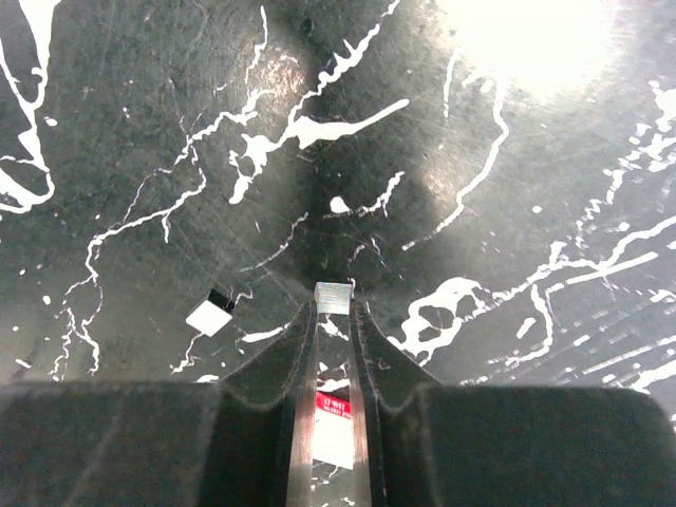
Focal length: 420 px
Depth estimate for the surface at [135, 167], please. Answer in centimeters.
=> about 13.3 centimetres
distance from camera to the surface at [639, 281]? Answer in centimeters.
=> about 14.7 centimetres
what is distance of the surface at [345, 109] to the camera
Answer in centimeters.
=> about 11.8 centimetres
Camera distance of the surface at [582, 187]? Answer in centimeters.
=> about 12.7 centimetres
